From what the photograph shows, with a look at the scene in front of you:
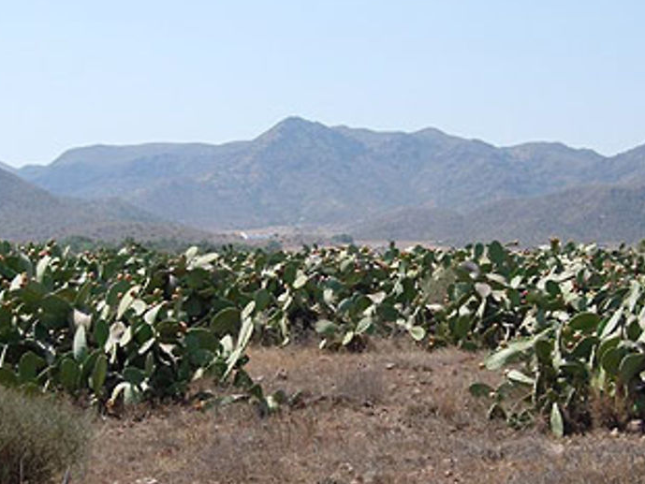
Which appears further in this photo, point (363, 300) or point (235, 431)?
point (363, 300)

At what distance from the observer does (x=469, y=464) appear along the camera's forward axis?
7.17 meters

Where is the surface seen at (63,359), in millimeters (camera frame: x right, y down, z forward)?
(-2023, 914, 9190)

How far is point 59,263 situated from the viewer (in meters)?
14.4

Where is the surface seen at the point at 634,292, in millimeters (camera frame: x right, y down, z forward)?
(2706, 438, 10112)

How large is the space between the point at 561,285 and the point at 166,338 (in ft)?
14.1

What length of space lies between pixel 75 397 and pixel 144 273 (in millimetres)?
3842

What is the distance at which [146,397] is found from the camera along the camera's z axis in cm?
911

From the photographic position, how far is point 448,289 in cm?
1247

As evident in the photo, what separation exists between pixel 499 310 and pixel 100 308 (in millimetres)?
3999

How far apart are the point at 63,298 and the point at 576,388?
4.33 metres

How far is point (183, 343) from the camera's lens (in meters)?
9.47

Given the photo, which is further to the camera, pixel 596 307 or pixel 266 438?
pixel 596 307

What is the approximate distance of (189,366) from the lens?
9.40m

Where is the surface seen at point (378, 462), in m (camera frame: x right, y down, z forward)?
(0.35, 1.37, 7.27)

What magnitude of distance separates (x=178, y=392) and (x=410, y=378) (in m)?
1.97

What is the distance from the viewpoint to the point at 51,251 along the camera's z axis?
1691 cm

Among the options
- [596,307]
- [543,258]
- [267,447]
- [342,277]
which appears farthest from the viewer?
[543,258]

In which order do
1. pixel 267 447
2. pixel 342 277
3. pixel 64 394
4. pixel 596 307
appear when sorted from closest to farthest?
1. pixel 267 447
2. pixel 64 394
3. pixel 596 307
4. pixel 342 277

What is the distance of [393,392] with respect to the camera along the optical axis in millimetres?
9287

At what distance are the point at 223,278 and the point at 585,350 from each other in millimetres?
4990

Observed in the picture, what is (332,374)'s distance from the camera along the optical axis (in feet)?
32.8

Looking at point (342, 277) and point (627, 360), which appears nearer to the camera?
point (627, 360)
